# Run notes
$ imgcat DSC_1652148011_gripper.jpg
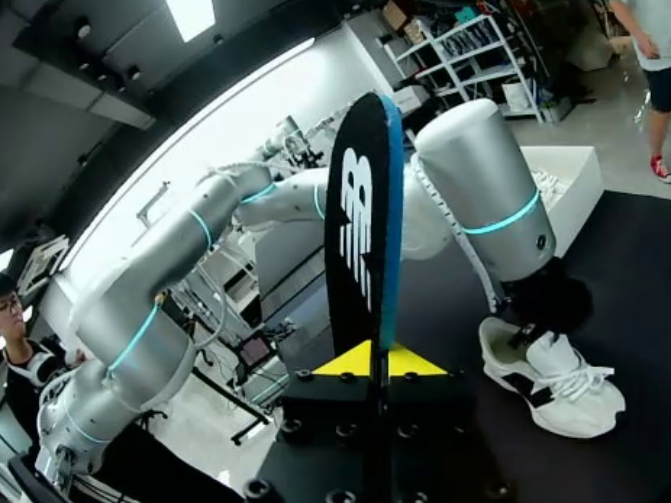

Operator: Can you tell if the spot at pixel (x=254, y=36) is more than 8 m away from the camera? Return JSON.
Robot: {"answer": false}
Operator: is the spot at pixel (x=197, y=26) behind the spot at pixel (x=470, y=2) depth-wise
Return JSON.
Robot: {"answer": false}
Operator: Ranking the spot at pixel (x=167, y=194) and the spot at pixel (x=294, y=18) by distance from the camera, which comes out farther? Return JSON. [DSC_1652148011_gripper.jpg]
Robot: {"answer": "spot at pixel (x=294, y=18)"}
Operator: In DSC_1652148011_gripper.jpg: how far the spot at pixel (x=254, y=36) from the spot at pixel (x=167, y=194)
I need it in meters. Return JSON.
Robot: {"answer_m": 3.59}
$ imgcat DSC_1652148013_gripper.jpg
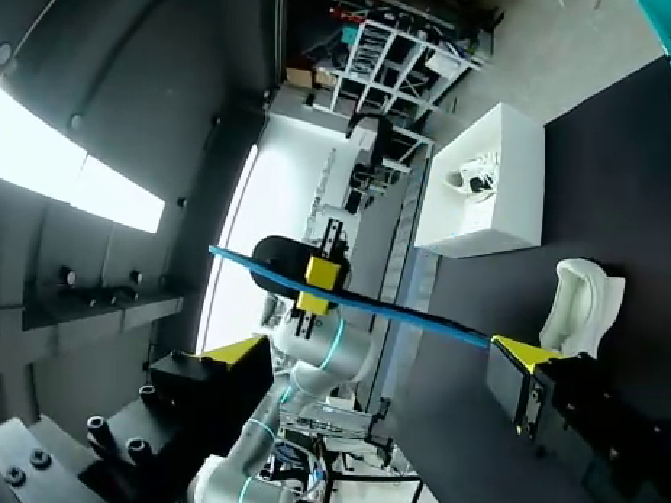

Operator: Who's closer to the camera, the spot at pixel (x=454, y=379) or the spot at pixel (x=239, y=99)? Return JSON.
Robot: {"answer": "spot at pixel (x=454, y=379)"}
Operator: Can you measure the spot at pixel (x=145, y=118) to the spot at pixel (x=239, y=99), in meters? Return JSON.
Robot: {"answer_m": 2.54}
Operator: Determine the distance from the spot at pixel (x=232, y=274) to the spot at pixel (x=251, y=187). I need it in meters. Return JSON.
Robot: {"answer_m": 1.48}
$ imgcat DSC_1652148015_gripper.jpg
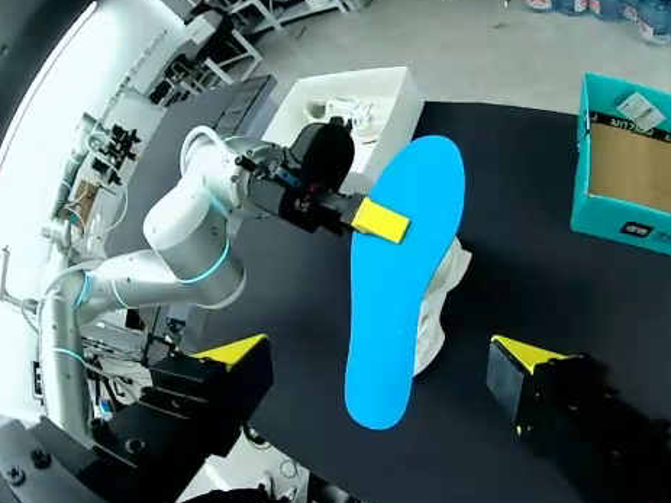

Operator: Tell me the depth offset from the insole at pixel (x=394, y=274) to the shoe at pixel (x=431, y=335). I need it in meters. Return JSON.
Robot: {"answer_m": 0.26}
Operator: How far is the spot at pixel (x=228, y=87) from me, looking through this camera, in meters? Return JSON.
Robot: {"answer_m": 1.47}
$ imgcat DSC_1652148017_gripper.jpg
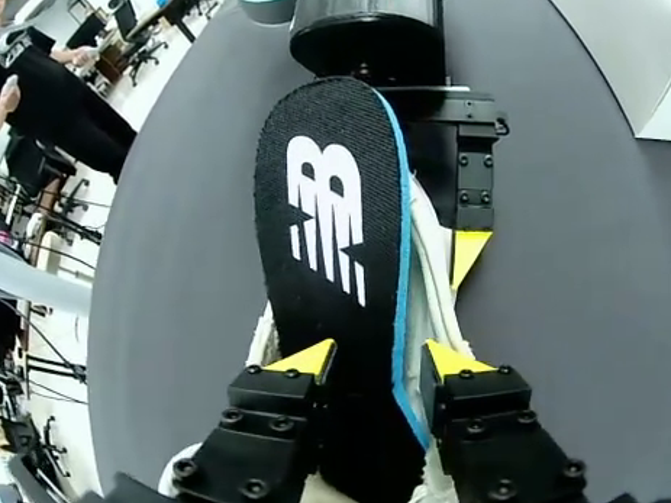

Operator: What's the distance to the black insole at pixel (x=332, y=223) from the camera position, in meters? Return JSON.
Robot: {"answer_m": 0.11}
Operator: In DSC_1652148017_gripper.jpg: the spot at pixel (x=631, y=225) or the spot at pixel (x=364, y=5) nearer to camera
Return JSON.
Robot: {"answer": "spot at pixel (x=364, y=5)"}
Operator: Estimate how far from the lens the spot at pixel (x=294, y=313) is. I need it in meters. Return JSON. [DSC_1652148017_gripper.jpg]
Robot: {"answer_m": 0.12}
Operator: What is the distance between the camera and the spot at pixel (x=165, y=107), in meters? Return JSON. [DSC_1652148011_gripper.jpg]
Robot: {"answer_m": 3.90}
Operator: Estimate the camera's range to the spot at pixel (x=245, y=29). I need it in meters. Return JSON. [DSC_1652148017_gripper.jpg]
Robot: {"answer_m": 0.42}
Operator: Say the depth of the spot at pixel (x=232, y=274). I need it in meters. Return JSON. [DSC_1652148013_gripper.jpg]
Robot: {"answer_m": 4.87}
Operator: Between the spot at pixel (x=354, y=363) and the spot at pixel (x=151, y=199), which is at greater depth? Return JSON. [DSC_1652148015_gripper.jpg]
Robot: {"answer": "spot at pixel (x=151, y=199)"}
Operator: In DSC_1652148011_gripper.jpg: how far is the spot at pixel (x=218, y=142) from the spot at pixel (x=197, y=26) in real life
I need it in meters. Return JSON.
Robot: {"answer_m": 2.80}
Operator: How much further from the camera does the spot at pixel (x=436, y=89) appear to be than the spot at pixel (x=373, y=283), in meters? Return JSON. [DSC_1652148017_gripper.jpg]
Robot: {"answer_m": 0.03}
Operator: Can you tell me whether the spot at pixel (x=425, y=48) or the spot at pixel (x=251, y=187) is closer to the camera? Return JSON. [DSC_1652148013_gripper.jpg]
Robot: {"answer": "spot at pixel (x=425, y=48)"}
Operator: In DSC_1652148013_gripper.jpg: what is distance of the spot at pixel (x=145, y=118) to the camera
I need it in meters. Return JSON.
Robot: {"answer_m": 2.70}
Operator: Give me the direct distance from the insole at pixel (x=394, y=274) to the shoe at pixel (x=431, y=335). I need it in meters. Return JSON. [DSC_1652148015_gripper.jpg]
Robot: {"answer_m": 0.32}
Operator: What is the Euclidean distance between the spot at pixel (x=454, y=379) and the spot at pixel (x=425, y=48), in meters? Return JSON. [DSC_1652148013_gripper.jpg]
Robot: {"answer_m": 3.70}
